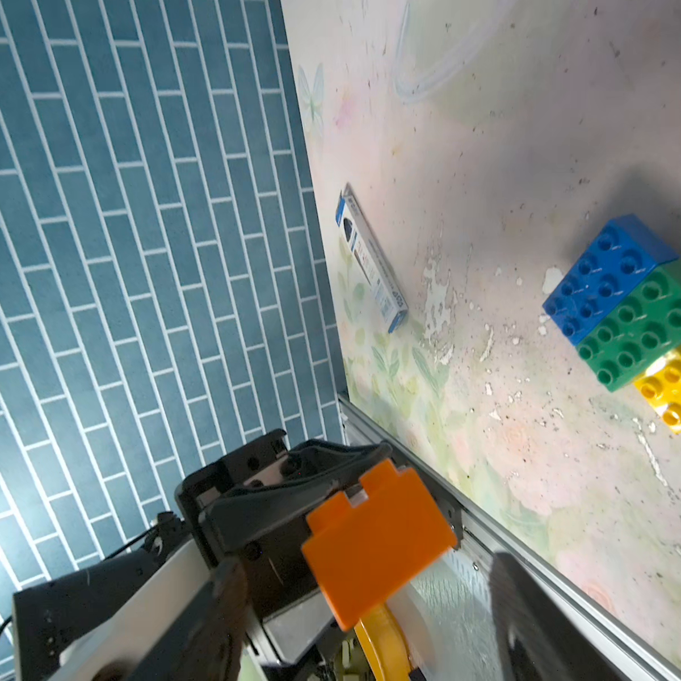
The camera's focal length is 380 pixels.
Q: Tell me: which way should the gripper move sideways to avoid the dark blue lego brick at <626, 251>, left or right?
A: left
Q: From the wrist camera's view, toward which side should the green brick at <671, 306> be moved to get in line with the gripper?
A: left
